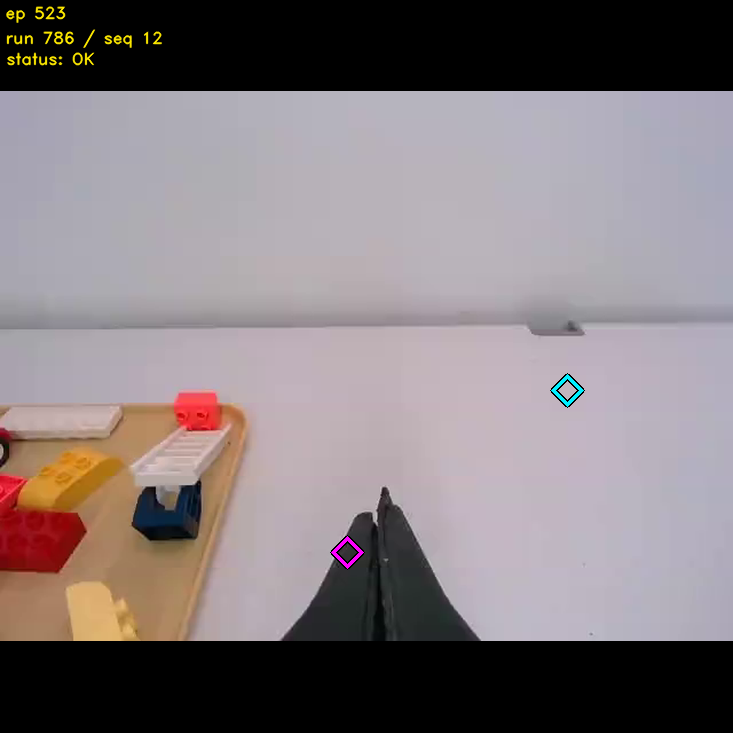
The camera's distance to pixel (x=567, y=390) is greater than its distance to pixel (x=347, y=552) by 38 centimetres.
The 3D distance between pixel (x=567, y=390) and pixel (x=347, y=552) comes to 43 centimetres.
